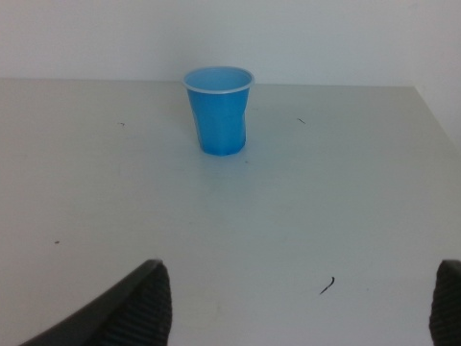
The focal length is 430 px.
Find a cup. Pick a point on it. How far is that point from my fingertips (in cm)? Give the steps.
Where the fingertips would meet: pixel (301, 292), depth: about 11.9 cm
Cup: pixel (225, 113), depth: about 42.5 cm
Ahead = object depth - fingertip depth = 42.5 - 11.9 = 30.6 cm
Right of the fingertips: about -5.6 cm
Down from the fingertips: about -9.2 cm
Distance = sqrt(ahead^2 + right^2 + down^2) = sqrt(30.6^2 + (-5.6)^2 + (-9.2)^2) = 32.4 cm
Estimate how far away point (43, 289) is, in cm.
30.3
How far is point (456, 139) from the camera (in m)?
0.675
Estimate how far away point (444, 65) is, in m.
0.613
